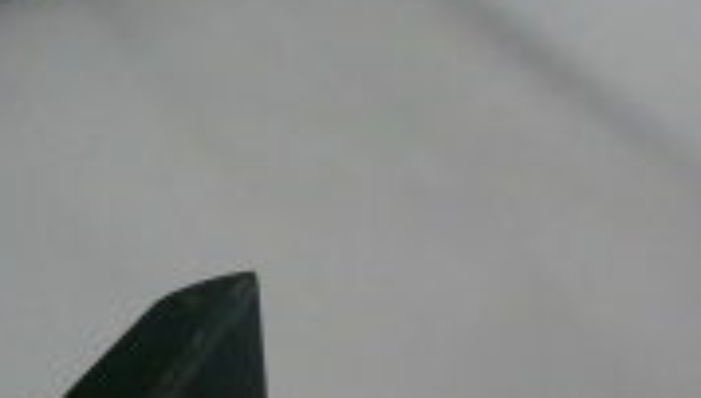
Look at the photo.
<question>How far back from the lens is the surface at x=80, y=202? Answer in cm. Digits only.</question>
<answer>28.5</answer>
<question>Is the surface at x=151, y=13 in front of the surface at x=545, y=309, as seen from the camera? Reply YES or NO.</question>
<answer>NO</answer>
<question>Camera distance of the surface at x=53, y=384? Answer in cm. Digits only.</question>
<answer>24.4</answer>
